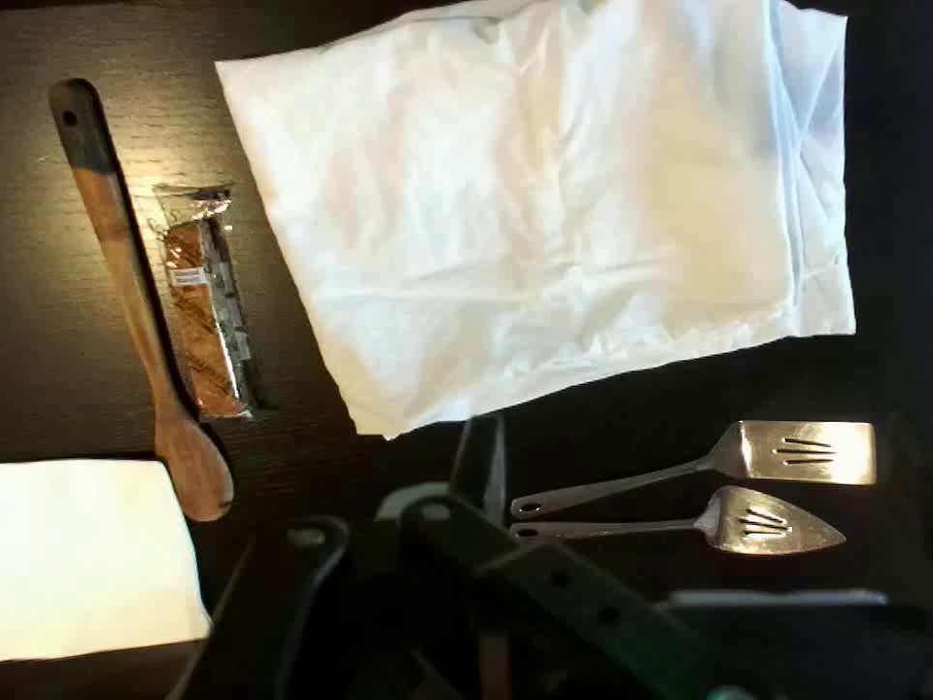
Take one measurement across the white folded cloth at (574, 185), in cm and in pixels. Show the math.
Real size ≈ 38.0 cm
Opposite edges: (282, 252), (843, 124)
Apparent size = √((843 − 282)² + (252 − 124)²) = 575 px
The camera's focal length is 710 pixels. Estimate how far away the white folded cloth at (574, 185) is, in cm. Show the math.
Distance = focal length × real size / apparent size = 710 × 38.0 / 575 = 46.9 cm
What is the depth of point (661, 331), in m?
0.508
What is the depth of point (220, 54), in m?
0.425
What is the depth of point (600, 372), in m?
0.517
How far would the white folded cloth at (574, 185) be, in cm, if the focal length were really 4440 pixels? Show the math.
Distance = focal length × real size / apparent size = 4440 × 38.0 / 575 = 293.4 cm
